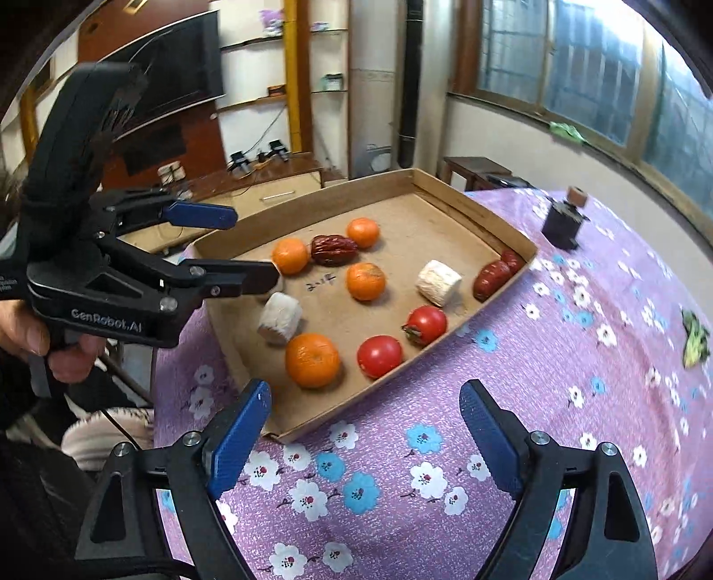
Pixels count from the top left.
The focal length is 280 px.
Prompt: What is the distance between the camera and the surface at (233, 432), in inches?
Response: Roughly 2.9 in

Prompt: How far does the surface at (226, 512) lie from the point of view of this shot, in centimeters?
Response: Roughly 12.0 cm

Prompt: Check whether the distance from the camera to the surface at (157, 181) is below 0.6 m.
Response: No

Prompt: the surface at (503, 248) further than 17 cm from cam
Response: Yes

